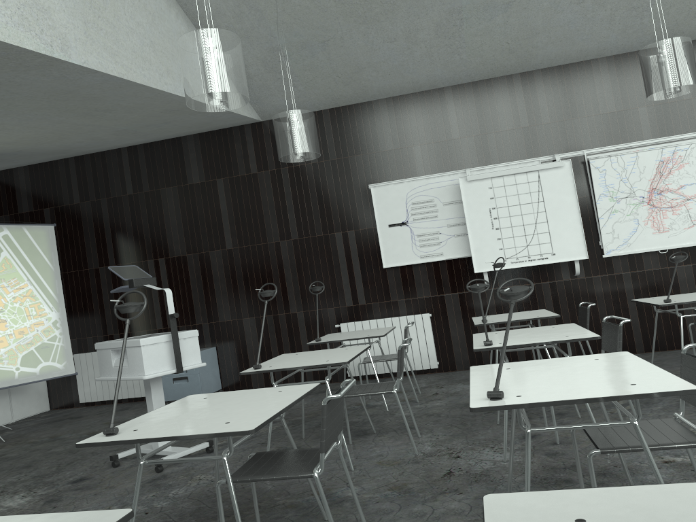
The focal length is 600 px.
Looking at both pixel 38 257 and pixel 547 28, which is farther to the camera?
pixel 38 257

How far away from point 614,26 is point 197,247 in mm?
5302

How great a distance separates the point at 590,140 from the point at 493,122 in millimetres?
1077

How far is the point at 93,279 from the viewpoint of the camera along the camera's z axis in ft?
25.5

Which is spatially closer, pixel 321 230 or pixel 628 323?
pixel 628 323

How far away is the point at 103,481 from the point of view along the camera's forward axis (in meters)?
4.12

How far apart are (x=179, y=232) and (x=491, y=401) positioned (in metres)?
6.16

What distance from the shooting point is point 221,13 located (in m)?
5.69

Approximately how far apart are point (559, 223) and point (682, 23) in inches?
94.1

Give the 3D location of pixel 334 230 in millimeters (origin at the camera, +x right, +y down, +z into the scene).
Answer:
(-157, -359, 7157)

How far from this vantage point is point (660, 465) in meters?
3.08

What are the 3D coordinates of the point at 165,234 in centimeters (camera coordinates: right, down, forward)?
(-230, -34, 759)

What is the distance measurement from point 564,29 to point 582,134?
115cm

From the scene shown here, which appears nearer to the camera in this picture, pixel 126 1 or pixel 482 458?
pixel 482 458

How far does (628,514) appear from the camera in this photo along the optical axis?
3.36 ft

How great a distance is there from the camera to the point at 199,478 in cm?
391

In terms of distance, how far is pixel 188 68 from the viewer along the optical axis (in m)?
3.38

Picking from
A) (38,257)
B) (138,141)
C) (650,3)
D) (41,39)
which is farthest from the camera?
(138,141)

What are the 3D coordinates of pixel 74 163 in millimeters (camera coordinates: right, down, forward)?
(-3584, -1278, 7897)

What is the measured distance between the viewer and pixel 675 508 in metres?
1.02

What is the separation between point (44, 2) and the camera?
141 inches

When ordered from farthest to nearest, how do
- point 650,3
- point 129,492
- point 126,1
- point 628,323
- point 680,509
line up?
point 628,323
point 650,3
point 126,1
point 129,492
point 680,509

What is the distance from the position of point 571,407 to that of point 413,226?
2995 millimetres
